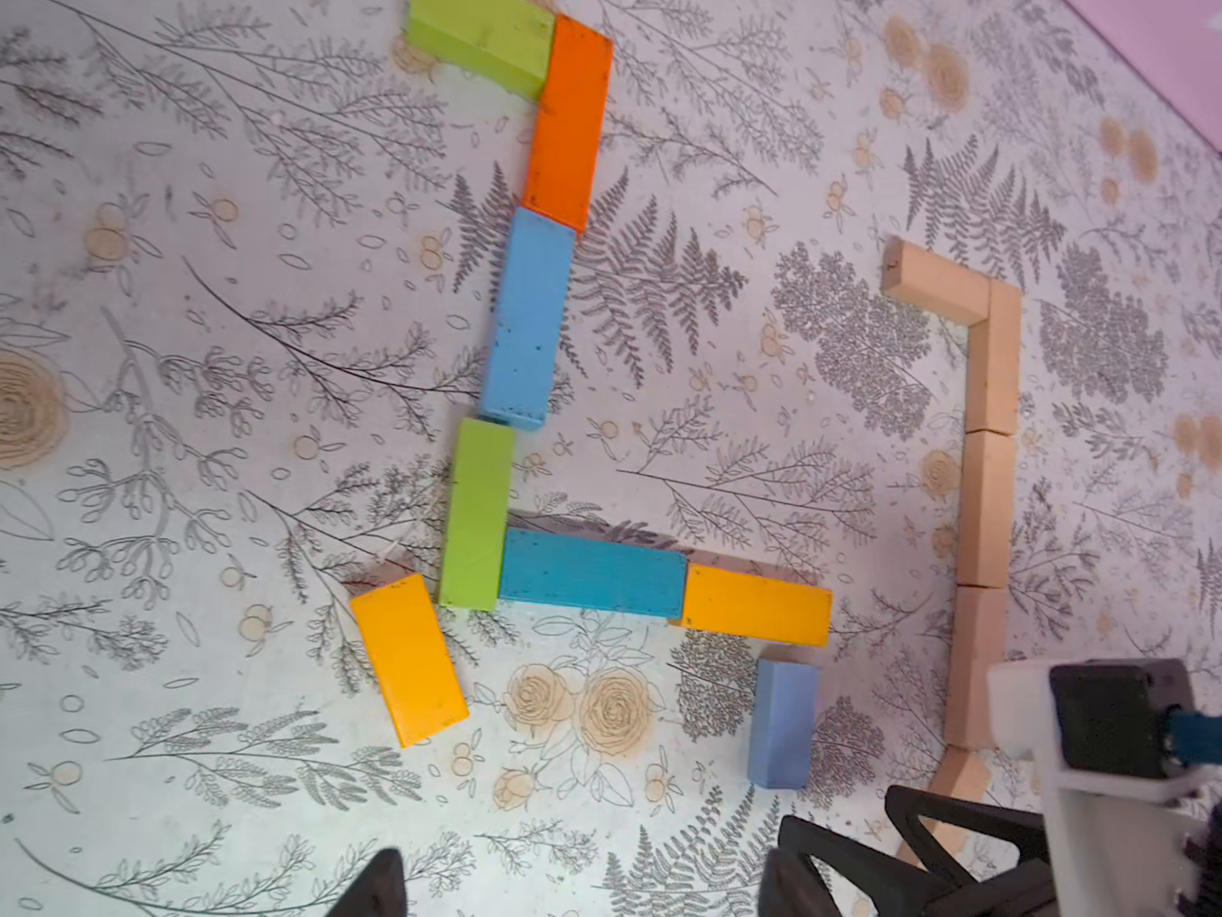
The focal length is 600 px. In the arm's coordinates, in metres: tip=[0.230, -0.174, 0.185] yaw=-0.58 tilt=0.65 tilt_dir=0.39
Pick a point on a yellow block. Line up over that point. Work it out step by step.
Yellow block: at (398, 616)
Going straight down, the gripper lands at: (431, 685)
Gap right in the image ≈ -0.013 m
Gap up in the image ≈ 0.026 m
Image right, in the arm's axes = (cos(yaw), sin(yaw)) = (cos(-0.58), sin(-0.58)) = (0.836, -0.548)
Image up, in the arm's axes = (-sin(yaw), cos(yaw)) = (0.548, 0.836)
Move = gap right × image right + gap up × image up = -0.013 × (0.836, -0.548) + 0.026 × (0.548, 0.836) = (0.003, 0.029) m
Goal = tip + move = (0.230, -0.174) + (0.003, 0.029) = (0.233, -0.145) m
Distance to move = √(0.003² + 0.029²) = 0.029 m
Lined up before the move (within 0.02 m)? 0.029 ≥ 0.02, so no
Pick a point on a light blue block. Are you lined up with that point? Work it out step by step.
Light blue block: at (786, 683)
Going straight down, the gripper lands at: (431, 685)
Gap right in the image ≈ 0.179 m
Gap up in the image ≈ -0.013 m
Image right, in the arm's axes = (cos(yaw), sin(yaw)) = (cos(-0.58), sin(-0.58)) = (0.836, -0.548)
Image up, in the arm's axes = (-sin(yaw), cos(yaw)) = (0.548, 0.836)
Move = gap right × image right + gap up × image up = 0.179 × (0.836, -0.548) + (-0.013) × (0.548, 0.836) = (0.143, -0.109) m
Goal = tip + move = (0.230, -0.174) + (0.143, -0.109) = (0.373, -0.283) m
Distance to move = √(0.143² + (-0.109)²) = 0.180 m
Lined up (within 0.02 m)? 0.180 ≥ 0.02, so no
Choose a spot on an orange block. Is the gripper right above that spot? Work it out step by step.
Orange block: at (577, 85)
Going straight down, the gripper lands at: (431, 685)
Gap right in the image ≈ 0.062 m
Gap up in the image ≈ 0.249 m
Image right, in the arm's axes = (cos(yaw), sin(yaw)) = (cos(-0.58), sin(-0.58)) = (0.836, -0.548)
Image up, in the arm's axes = (-sin(yaw), cos(yaw)) = (0.548, 0.836)
Move = gap right × image right + gap up × image up = 0.062 × (0.836, -0.548) + 0.249 × (0.548, 0.836) = (0.188, 0.174) m
Goal = tip + move = (0.230, -0.174) + (0.188, 0.174) = (0.418, 0.000) m
Distance to move = √(0.188² + 0.174²) = 0.256 m
Lined up (within 0.02 m)? 0.256 ≥ 0.02, so no
